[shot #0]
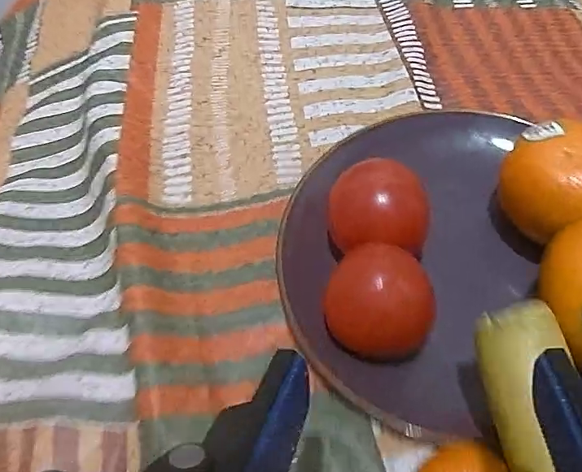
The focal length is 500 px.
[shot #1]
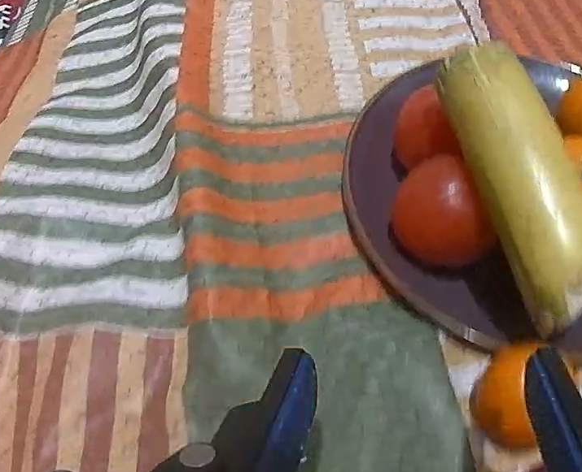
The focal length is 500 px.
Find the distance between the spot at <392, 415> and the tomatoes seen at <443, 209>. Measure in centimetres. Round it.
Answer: 8 cm
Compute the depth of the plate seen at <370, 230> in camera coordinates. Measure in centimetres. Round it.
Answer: 21 cm
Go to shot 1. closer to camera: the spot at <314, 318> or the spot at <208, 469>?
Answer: the spot at <208, 469>
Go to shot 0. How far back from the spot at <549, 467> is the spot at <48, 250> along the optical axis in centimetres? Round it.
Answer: 14 cm
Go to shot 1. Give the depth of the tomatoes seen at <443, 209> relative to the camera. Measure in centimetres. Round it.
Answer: 18 cm
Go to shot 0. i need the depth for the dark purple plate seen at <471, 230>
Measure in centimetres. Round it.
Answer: 24 cm
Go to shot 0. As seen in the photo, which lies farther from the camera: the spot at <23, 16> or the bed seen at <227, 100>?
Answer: the spot at <23, 16>
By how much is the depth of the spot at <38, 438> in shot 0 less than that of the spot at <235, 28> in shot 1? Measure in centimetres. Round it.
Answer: 11 cm
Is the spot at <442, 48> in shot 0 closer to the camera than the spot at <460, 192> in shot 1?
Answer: no
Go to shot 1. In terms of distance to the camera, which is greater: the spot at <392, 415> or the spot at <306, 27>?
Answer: the spot at <306, 27>
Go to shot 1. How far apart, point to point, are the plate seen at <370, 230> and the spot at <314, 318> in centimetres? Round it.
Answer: 4 cm
